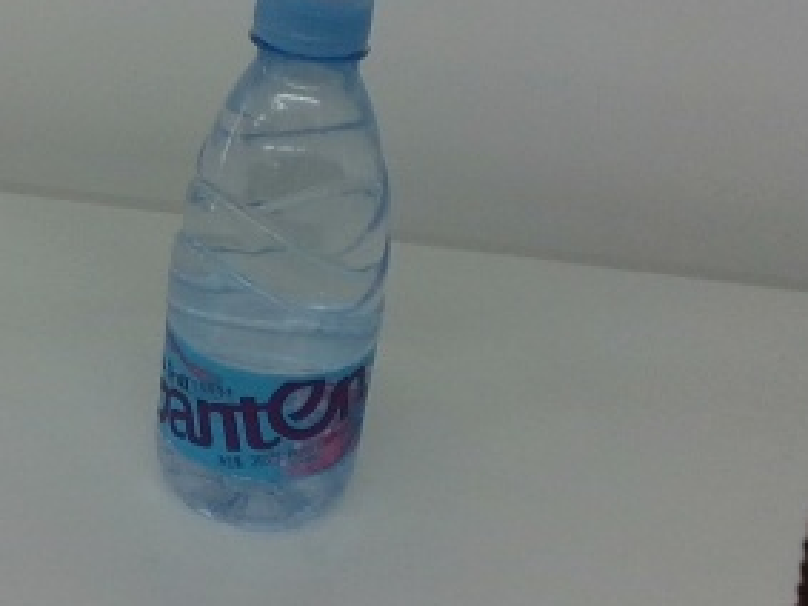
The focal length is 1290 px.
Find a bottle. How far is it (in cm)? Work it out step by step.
Location: (281, 258)
Opposite edges: (179, 239), (386, 263)
Span in the image = sqrt((386 - 179)^2 + (263 - 239)^2) = 208 px
Real span: about 5.8 cm
Distance from the camera = focal length * real span / span in the image = 1290 * 5.8 / 208 = 36.0 cm
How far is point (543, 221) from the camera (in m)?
0.667
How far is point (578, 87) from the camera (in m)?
0.630
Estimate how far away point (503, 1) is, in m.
0.609
